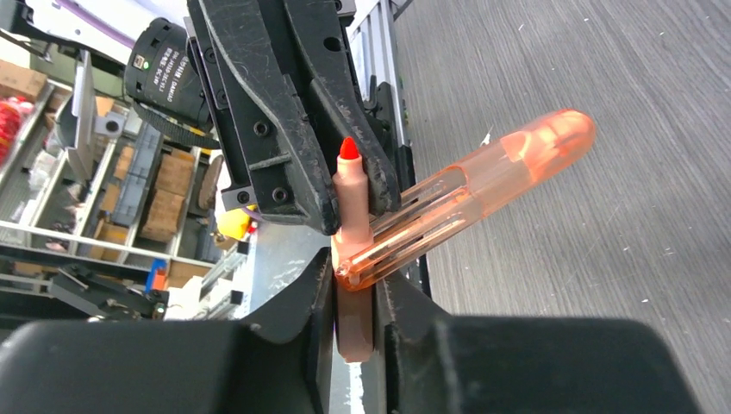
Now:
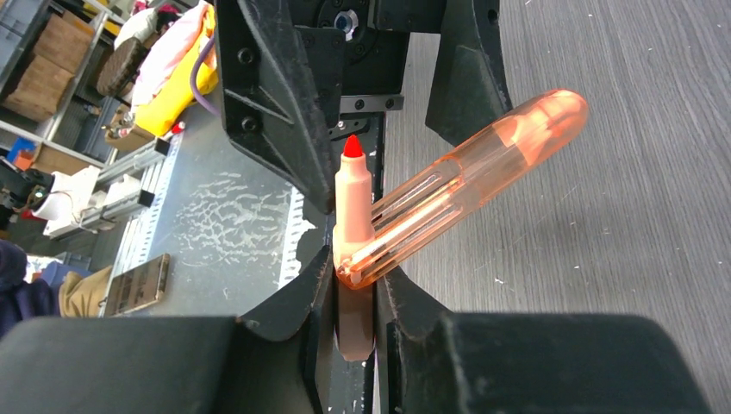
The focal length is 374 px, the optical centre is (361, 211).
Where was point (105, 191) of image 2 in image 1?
[208, 295]
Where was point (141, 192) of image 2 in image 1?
[232, 293]
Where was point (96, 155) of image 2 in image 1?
[211, 259]
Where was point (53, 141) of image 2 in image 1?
[178, 255]
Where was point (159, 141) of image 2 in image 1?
[239, 244]
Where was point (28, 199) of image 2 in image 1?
[153, 315]
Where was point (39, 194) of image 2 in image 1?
[160, 309]
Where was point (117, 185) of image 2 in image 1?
[215, 289]
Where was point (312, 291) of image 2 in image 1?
on the gripper
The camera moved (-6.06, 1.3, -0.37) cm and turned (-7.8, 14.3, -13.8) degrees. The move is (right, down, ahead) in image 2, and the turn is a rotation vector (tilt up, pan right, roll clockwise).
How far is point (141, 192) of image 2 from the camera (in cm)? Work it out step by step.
Same point in image 1: (232, 293)
Lens distortion: small
Corrected for the turn = (232, 293) rotated by (7.8, -14.3, 13.8) degrees = (107, 200)
Parallax in x = 107 - 141 = -34 px
Pixels from centre = 107 - 361 = -254 px
Depth = (focal length * move right - pixels from centre * move ahead) / parallax = (374 * (-6.06) - (-254) * (-0.37)) / (-34) = (-2266.44 - 93.98) / (-34) = -2360.42 / (-34) = 69.4 cm
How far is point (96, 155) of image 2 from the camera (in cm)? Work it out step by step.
Same point in image 1: (211, 259)
Lens distortion: small
Corrected for the turn = (211, 259) rotated by (7.8, -14.3, 13.8) degrees = (87, 156)
Parallax in x = 87 - 96 = -9 px, too small to triangulate
Depth by eye ~ 341.1 cm
